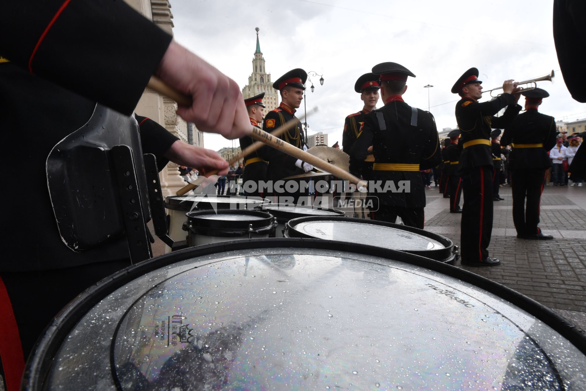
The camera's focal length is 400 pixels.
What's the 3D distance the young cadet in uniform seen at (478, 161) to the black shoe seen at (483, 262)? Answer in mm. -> 916 mm
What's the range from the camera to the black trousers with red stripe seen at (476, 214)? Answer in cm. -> 364.2 cm
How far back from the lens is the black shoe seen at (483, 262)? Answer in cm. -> 362.1 cm
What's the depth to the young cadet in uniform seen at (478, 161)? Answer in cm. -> 361.5 cm
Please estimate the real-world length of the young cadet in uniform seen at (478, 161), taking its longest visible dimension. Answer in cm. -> 178.1 cm
